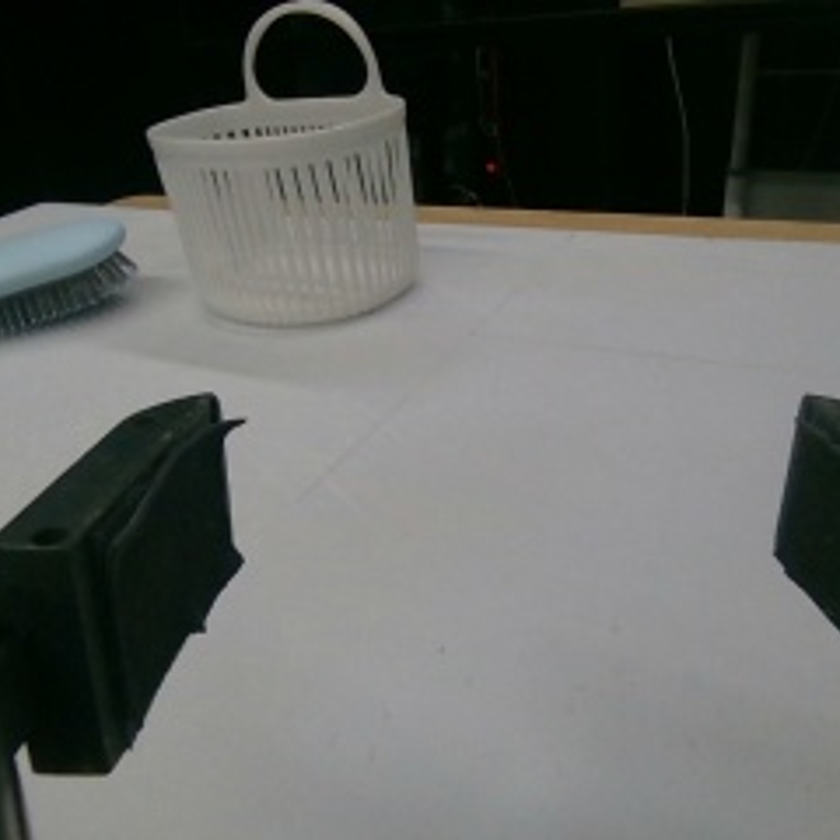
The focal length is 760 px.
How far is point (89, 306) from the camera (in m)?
0.436
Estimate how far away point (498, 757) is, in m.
0.170
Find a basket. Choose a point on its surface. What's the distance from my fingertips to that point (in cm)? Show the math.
Where the fingertips would meet: pixel (503, 463), depth ≈ 11.2 cm
Basket: pixel (288, 183), depth ≈ 34.0 cm
Ahead = object depth - fingertip depth = 34.0 - 11.2 = 22.8 cm
Right of the fingertips ≈ -7.8 cm
Down from the fingertips ≈ -11.2 cm
Total distance = √(ahead² + right² + down²) = √(22.8² + (-7.8)² + (-11.2)²) = 26.6 cm
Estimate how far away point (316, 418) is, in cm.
30.8
